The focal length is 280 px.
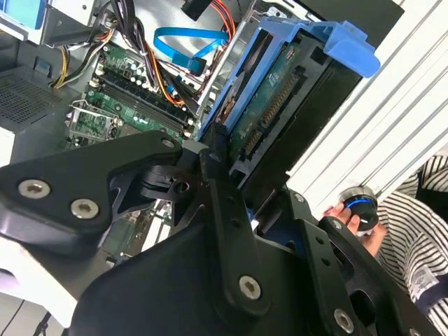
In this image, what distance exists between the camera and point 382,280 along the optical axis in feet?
0.305

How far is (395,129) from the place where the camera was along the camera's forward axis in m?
0.440

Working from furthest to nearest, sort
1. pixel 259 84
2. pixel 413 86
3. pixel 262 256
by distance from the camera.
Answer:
pixel 413 86, pixel 259 84, pixel 262 256

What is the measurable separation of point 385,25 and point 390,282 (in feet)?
0.673

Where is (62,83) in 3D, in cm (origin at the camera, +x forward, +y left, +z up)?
(39.4, 22.9, 12.0)

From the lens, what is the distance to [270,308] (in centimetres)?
6.6

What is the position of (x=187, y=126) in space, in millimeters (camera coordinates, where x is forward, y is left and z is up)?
(419, 53, 60)

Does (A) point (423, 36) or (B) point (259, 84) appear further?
(A) point (423, 36)

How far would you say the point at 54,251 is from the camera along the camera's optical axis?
0.207ft

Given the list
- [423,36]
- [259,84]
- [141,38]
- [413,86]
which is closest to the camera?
[259,84]

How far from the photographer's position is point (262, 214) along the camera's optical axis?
133 mm

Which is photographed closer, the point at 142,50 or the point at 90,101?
the point at 142,50

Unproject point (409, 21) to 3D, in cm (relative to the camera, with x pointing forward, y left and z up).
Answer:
(36.7, -25.0, 19.4)

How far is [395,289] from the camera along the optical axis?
9.1 cm

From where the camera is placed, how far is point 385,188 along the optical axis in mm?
496

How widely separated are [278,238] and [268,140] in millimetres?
41

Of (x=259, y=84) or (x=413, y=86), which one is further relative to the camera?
(x=413, y=86)

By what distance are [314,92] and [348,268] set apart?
67 millimetres

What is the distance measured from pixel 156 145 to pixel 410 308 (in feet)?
0.329

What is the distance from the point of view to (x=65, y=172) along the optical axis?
2.86 inches

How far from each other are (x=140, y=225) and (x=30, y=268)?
45.6cm

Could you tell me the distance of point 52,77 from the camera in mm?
410

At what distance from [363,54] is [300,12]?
0.150 metres
